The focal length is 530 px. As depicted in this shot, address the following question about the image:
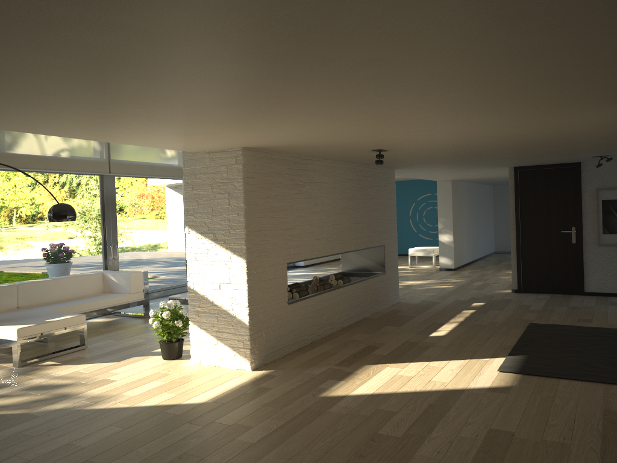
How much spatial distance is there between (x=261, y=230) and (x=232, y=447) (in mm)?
2130

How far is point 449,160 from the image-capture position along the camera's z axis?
664 centimetres

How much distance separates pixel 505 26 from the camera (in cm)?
176

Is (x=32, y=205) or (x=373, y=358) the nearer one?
(x=373, y=358)

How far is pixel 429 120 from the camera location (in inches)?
141

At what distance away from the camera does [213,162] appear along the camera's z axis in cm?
478

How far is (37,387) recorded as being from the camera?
444 centimetres

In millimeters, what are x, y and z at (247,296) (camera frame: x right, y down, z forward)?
(-533, 624, 4655)

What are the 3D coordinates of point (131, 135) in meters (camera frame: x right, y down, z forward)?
(-1.25, -0.63, 3.77)

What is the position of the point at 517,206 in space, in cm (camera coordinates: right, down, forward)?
(321, -28, 822)

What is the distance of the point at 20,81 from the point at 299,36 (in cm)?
124

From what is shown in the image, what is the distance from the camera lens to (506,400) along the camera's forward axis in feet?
12.3

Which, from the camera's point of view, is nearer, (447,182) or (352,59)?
(352,59)

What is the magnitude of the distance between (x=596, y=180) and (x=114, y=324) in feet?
23.0

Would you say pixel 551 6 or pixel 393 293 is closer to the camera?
pixel 551 6

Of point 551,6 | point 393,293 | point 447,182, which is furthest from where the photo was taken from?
point 447,182

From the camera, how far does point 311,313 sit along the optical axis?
221 inches

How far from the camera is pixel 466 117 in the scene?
3.52m

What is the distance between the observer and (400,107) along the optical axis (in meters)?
3.10

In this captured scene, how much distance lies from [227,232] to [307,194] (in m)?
1.19

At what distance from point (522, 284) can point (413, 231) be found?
7.22 meters

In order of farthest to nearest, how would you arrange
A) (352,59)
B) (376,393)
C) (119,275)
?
(119,275) → (376,393) → (352,59)

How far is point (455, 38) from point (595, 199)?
6.88 metres
